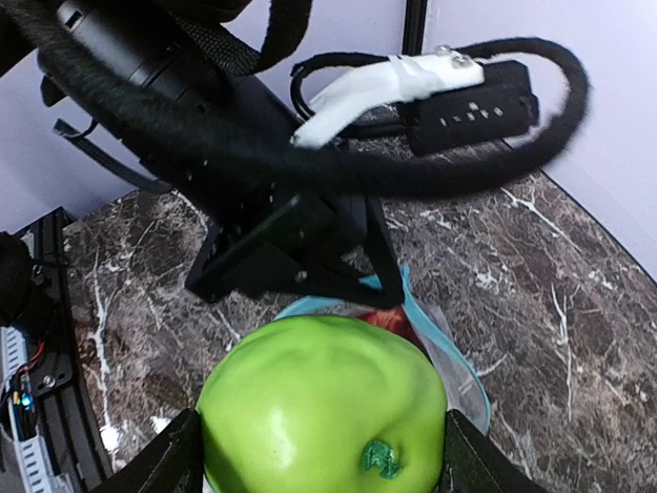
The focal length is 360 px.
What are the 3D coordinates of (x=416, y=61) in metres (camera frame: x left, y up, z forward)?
(-0.031, 0.064, 0.111)

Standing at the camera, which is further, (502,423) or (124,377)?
(124,377)

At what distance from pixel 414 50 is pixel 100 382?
0.77 m

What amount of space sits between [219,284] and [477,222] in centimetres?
40.6

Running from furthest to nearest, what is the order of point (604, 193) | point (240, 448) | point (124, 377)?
point (604, 193), point (124, 377), point (240, 448)

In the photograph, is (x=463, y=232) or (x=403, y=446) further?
(x=463, y=232)

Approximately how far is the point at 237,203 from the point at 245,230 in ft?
0.03

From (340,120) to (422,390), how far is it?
0.08 meters

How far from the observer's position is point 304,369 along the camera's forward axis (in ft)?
0.27

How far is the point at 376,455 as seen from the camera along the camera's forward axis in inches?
2.92

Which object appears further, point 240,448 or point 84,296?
point 84,296

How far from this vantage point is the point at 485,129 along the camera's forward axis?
0.372 ft

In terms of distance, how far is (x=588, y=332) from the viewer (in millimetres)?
349

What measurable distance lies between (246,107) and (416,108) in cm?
5.9

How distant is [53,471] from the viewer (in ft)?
0.83

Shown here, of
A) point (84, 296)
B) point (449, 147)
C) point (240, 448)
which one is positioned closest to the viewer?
point (240, 448)

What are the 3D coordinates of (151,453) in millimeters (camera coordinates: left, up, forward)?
(40, -47, 66)

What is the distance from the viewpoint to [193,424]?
8.4 cm

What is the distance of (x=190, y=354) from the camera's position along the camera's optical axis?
0.35 m

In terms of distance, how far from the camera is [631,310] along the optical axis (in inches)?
14.21

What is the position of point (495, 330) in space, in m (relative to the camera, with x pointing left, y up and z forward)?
(-0.184, -0.092, 0.360)

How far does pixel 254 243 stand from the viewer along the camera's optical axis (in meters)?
0.11

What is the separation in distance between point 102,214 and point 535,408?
2.022 feet
